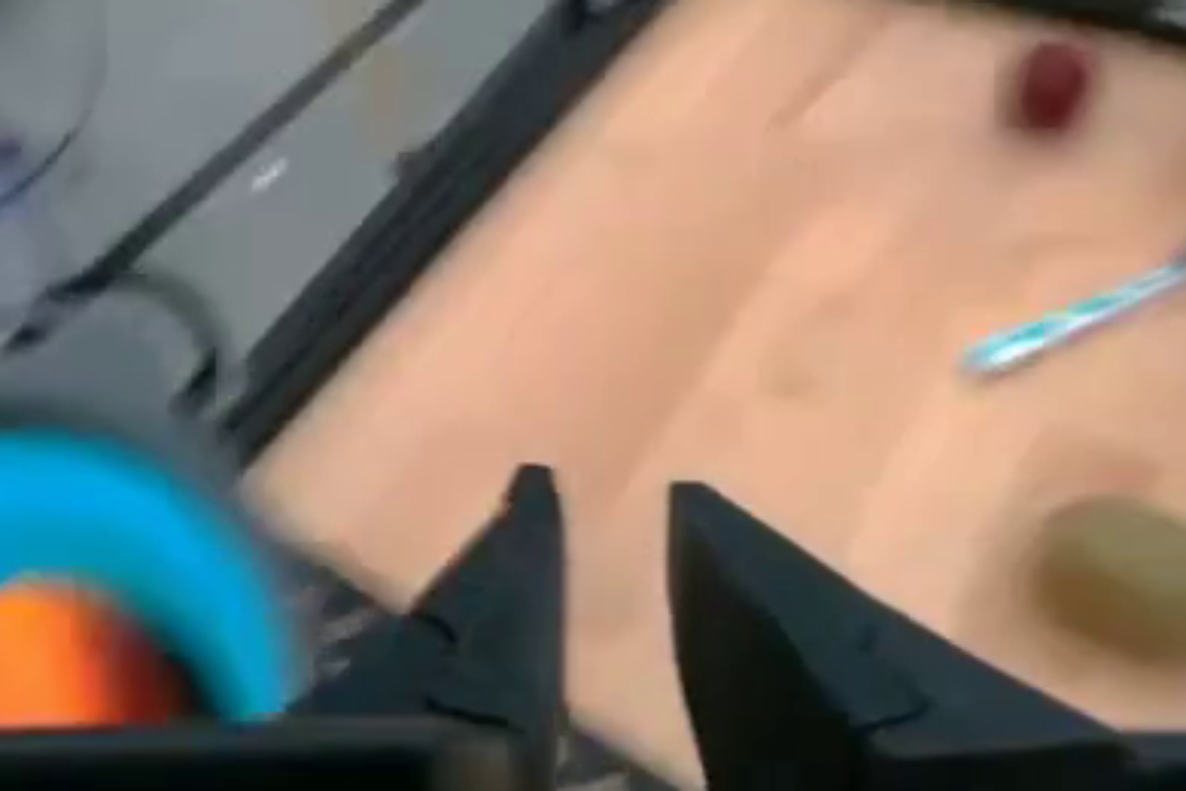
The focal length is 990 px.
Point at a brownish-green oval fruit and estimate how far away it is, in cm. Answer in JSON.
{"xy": [1138, 582], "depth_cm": 33.6}
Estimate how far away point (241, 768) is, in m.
0.036
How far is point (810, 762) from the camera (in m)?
0.065
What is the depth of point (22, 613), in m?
0.229
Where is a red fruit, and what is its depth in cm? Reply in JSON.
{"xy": [1059, 65], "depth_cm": 50.3}
